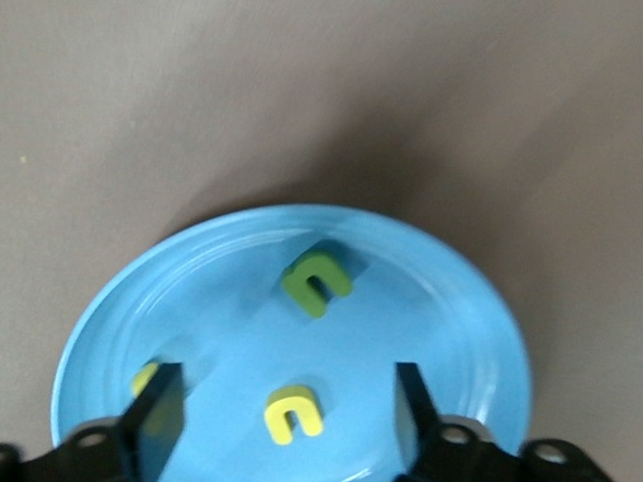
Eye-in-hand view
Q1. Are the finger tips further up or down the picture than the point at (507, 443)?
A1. up

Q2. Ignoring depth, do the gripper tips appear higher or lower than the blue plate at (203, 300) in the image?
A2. lower

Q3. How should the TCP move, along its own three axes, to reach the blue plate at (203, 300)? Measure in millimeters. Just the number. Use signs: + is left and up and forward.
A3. 39, 15, 43

